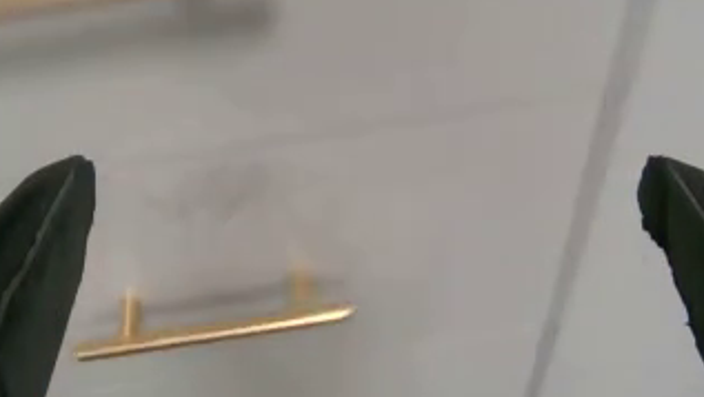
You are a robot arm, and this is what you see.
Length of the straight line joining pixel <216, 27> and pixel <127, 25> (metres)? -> 0.027 m
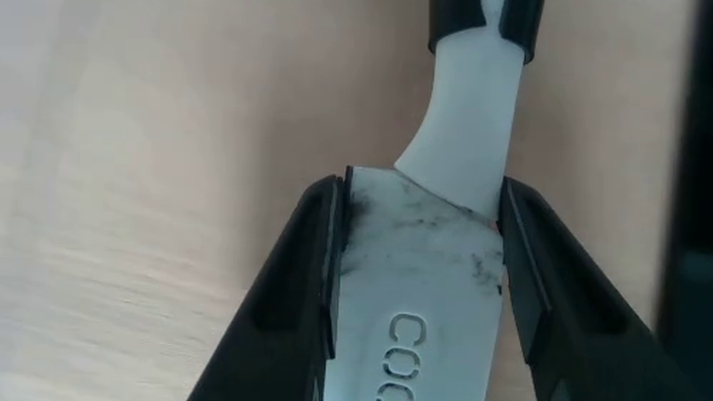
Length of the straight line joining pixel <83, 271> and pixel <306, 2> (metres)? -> 0.115 m
